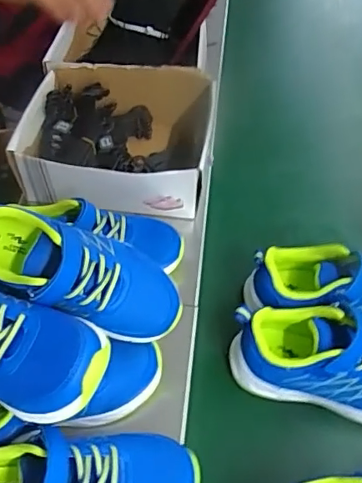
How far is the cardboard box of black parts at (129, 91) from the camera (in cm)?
66.7
